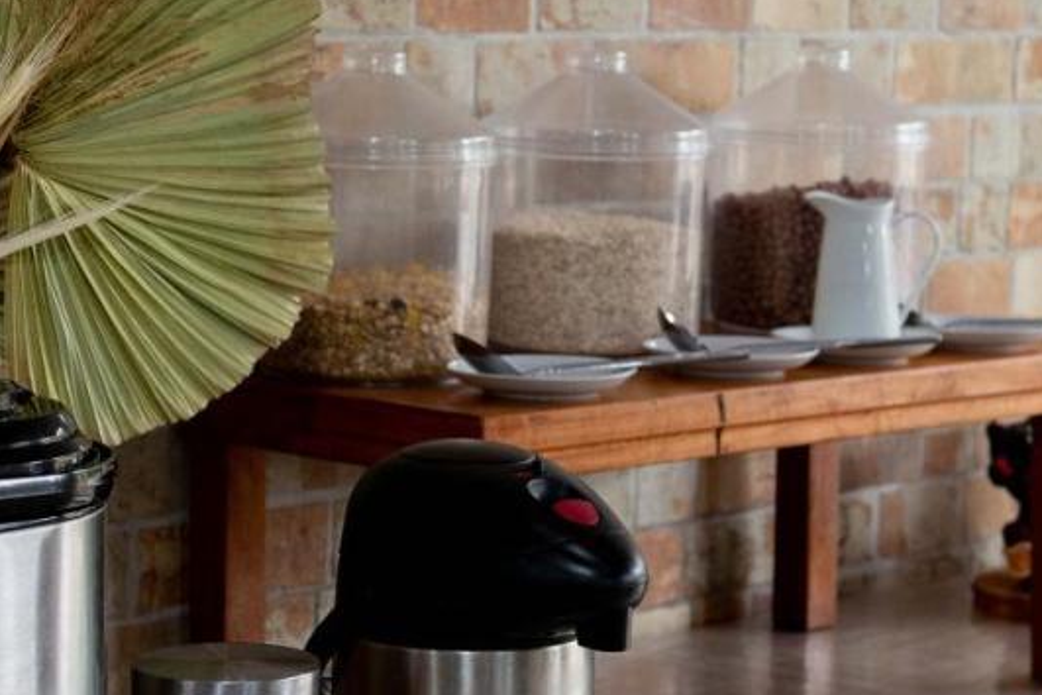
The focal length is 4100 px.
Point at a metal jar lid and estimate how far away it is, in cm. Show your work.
Pixel: (224, 684)
Edge pixels: (132, 684), (320, 680)
Size in the image = √((320 − 132)² + (684 − 680)²) = 188 px
Real size ≈ 10.9 cm
Distance from the camera = focal length × real size ÷ size in the image = 4100 × 10.9 ÷ 188 = 237.7 cm
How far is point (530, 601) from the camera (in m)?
2.432
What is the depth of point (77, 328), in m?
2.740
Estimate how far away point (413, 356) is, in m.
2.949
